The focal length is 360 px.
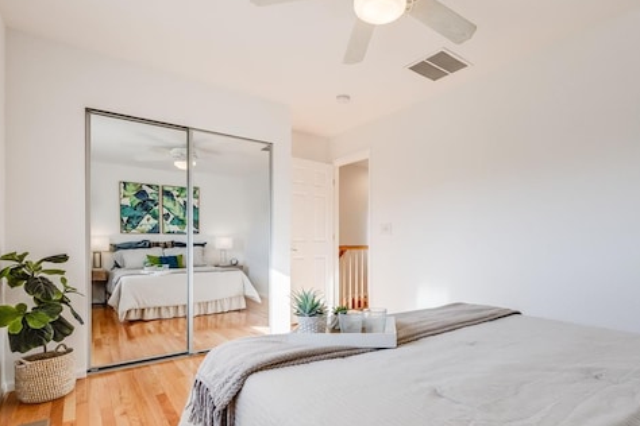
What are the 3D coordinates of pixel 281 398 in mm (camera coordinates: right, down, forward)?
(-103, 519, 988)

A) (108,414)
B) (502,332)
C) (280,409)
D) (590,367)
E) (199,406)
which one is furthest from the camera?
(108,414)

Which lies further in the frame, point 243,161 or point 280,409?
point 243,161

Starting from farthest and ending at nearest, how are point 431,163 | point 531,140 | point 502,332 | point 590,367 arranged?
1. point 431,163
2. point 531,140
3. point 502,332
4. point 590,367

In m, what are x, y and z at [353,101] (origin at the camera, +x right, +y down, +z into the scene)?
(0.36, -1.12, 3.77)

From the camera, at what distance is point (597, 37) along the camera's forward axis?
2359mm

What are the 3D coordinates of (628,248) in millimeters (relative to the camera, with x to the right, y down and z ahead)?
(1982, 229, 2113)

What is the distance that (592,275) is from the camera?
2.28 meters

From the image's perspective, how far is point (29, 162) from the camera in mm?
2831

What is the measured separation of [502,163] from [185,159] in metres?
2.76

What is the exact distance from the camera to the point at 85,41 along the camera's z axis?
2950 mm

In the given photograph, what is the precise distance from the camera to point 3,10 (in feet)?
8.61

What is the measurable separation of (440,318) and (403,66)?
6.98ft

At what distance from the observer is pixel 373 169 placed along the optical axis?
14.0 ft

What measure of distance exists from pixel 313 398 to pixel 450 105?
3140 mm

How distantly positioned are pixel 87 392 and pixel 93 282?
83 centimetres

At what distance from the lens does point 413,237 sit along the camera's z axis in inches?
145

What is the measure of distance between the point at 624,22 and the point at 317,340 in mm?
2742

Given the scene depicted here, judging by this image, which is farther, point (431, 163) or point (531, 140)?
point (431, 163)

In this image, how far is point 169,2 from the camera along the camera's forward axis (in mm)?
2410

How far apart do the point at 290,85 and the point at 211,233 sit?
61.5 inches

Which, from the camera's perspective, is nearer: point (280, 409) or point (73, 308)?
point (280, 409)

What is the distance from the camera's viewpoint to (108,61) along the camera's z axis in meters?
3.17
